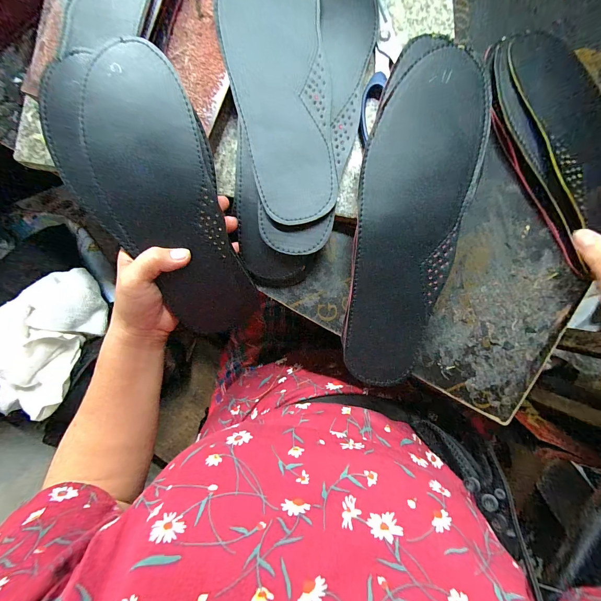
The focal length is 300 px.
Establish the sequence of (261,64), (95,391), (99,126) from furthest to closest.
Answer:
(95,391) → (261,64) → (99,126)

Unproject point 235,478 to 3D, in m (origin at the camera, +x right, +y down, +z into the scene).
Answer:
(-0.047, 0.129, 0.216)

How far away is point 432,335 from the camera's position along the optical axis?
28.6 cm

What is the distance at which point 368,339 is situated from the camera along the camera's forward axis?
0.277 meters

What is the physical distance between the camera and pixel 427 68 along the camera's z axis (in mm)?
244

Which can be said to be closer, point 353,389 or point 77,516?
point 77,516

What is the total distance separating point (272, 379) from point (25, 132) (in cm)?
37.0

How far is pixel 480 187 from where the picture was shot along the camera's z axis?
0.285 metres

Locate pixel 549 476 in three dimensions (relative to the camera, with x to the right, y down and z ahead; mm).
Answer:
(563, 400, 674)

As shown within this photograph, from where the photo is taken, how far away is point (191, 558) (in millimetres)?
168

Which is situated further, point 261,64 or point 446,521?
point 261,64

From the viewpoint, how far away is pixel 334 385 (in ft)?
1.180

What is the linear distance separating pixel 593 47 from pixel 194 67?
0.373m

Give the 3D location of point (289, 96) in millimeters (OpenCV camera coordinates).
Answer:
(-10, -177, 259)

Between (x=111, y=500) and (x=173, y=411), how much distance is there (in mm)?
323

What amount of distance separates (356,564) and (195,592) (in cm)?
9.1

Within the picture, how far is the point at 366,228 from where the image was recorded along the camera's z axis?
25.9 centimetres

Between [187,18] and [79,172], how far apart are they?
6.66 inches

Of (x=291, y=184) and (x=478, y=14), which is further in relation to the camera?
(x=478, y=14)

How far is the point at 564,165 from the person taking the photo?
0.256 meters

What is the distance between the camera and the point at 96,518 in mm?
219

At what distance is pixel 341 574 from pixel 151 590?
102 mm

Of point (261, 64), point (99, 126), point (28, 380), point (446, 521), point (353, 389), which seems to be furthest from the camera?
point (28, 380)
